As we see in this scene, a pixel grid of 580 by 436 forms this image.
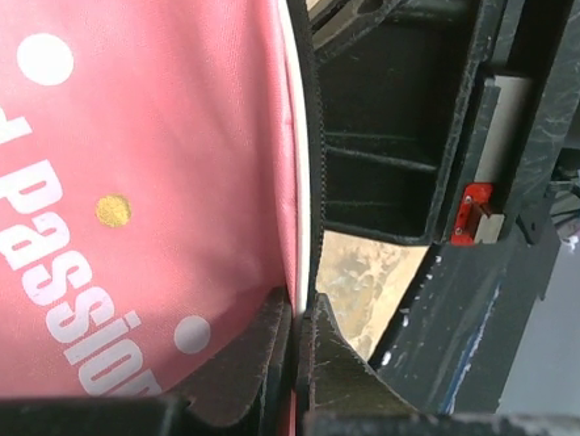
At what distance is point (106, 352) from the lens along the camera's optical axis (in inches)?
4.90

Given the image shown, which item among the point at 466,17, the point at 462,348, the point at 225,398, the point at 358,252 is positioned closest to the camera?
the point at 225,398

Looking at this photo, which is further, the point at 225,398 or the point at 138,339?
the point at 138,339

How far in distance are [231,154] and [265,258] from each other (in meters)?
0.03

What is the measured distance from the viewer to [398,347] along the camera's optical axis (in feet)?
0.87

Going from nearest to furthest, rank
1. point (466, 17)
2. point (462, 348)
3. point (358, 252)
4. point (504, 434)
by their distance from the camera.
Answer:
1. point (504, 434)
2. point (466, 17)
3. point (358, 252)
4. point (462, 348)

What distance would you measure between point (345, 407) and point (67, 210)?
0.08 m

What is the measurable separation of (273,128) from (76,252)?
0.06 metres

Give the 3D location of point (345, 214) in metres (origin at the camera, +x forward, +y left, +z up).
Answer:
(0.145, -0.016, 0.001)

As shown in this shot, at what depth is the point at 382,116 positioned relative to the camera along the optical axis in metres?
0.13

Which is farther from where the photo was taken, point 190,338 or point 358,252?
point 358,252

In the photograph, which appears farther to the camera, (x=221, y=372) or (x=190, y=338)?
(x=190, y=338)

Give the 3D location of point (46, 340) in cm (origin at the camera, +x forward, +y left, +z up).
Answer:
(12.0, 5.5, -2.8)

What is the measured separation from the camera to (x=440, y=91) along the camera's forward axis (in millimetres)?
125

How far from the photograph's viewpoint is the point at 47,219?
12.1 centimetres

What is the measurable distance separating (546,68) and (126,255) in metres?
0.11

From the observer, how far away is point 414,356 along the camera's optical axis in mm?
272

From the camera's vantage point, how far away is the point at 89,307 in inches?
4.85

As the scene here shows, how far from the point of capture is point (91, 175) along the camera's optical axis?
12.5cm

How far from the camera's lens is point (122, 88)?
0.405 feet

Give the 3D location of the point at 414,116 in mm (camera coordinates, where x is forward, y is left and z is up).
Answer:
(133, -33, 27)

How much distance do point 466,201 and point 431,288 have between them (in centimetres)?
16.3
